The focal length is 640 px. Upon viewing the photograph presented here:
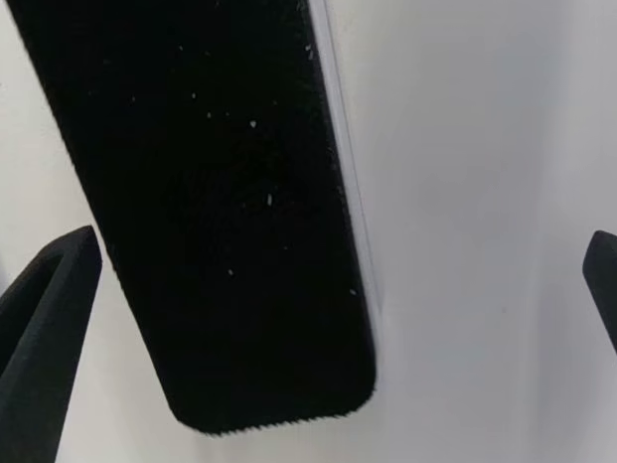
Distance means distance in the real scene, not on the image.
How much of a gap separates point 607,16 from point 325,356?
0.382 ft

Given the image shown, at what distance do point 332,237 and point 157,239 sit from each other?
1.75 inches

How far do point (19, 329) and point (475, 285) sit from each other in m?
0.147

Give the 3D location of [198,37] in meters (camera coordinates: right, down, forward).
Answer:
(-0.024, -0.042, 0.141)

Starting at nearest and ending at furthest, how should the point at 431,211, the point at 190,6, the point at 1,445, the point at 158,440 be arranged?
the point at 1,445, the point at 190,6, the point at 431,211, the point at 158,440

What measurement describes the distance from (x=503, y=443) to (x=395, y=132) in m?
0.128

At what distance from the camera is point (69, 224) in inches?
7.64

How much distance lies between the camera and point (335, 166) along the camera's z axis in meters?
0.155

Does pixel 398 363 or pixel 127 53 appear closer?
pixel 127 53

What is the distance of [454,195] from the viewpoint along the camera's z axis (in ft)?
0.631

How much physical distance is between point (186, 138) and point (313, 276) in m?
0.048

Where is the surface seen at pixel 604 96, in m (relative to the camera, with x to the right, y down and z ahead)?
(0.081, -0.037, 0.180)

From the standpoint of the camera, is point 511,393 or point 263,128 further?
point 511,393

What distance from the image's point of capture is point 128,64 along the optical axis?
5.65 inches

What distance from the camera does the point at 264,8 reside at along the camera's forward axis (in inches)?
5.45

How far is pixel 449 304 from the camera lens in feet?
0.685

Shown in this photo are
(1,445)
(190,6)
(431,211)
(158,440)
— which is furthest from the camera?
(158,440)

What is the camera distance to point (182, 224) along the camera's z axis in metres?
0.160

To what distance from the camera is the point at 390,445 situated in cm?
23.5

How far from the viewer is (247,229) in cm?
16.1

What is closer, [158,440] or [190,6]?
[190,6]

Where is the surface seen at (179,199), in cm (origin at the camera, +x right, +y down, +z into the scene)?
(-3.2, -0.8, 15.7)

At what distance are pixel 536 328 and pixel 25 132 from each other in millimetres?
170
